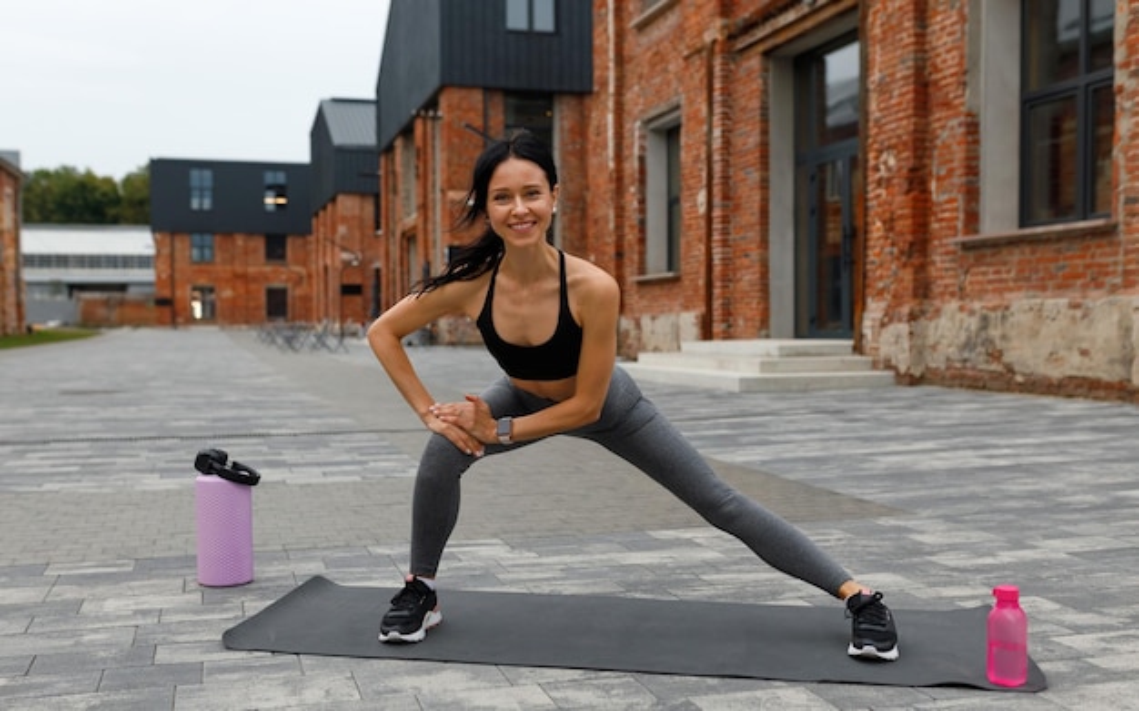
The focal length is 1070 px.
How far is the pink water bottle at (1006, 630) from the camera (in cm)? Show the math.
Opposite edges: (1007, 585), (1006, 687)
Physical span: about 28.7 cm
Apparent span = sqrt((1007 - 1006)^2 + (687 - 585)^2) = 102 px
Distance from the camera = focal length * physical span / apparent span = 1070 * 28.7 / 102 = 301.1 cm
